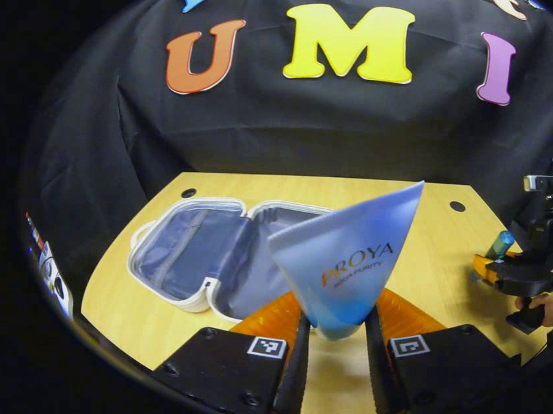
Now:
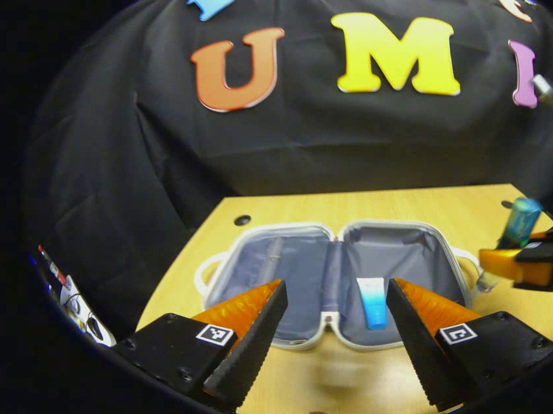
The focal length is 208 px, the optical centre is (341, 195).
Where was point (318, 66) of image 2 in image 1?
[269, 54]
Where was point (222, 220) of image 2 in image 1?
[172, 192]
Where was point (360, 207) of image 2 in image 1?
[295, 190]
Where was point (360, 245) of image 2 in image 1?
[274, 225]
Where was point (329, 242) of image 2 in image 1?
[240, 217]
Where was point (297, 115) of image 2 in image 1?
[244, 99]
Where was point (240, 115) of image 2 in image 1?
[197, 97]
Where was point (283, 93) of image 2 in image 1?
[235, 78]
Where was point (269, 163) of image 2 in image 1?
[219, 143]
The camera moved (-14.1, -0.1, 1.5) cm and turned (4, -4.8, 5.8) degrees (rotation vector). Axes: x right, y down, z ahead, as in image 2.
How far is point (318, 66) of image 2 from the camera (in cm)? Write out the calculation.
In image 1: (269, 54)
Lens distortion: too large to triangulate
Depth ≈ 44.5 cm
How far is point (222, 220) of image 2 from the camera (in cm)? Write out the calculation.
In image 1: (172, 192)
Lens distortion: too large to triangulate
Depth ≈ 54.2 cm
